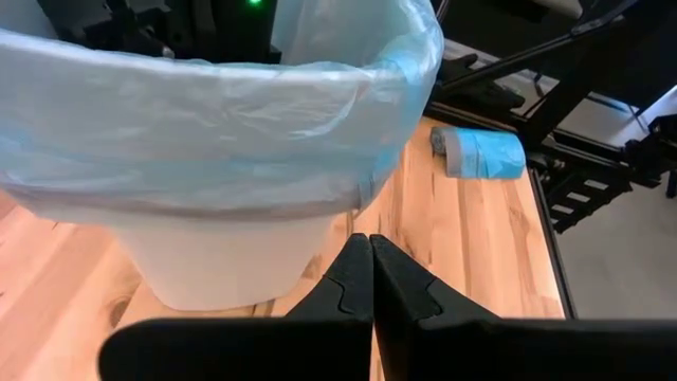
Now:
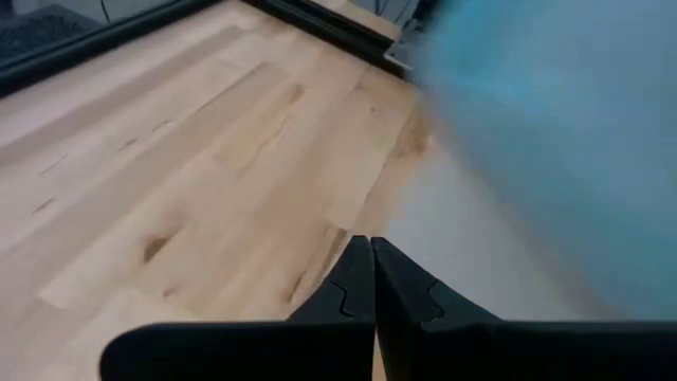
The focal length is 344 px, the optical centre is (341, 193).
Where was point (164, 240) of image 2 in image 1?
[125, 303]
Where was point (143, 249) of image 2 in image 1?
[108, 315]
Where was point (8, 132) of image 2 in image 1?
out of view
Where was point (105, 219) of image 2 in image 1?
[63, 299]
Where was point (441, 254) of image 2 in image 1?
hidden
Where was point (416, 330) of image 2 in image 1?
on the gripper
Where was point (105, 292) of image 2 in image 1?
[84, 366]
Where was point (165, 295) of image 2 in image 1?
hidden
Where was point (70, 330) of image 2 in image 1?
out of view
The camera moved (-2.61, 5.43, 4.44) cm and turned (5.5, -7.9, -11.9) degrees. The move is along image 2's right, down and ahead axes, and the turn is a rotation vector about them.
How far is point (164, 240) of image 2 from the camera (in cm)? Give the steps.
In image 1: (125, 303)
Lens distortion: small
Without the rotation = (125, 303) rotated by (-5.5, 7.9, 11.9) degrees = (161, 290)
Parallax in y = 290 - 240 = 50 px
Pixels from centre = 290 - 193 = 97 px
Depth = (focal length * move down - pixels from centre * move ahead) / parallax = (344 * 5.43 - 97 * 4.44) / 50 = (1867.92 - 430.68) / 50 = 1437.24 / 50 = 28.7 cm
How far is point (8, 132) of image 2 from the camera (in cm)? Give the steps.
In image 1: out of view, so can't triangulate
Estimated depth ~ 31.3 cm
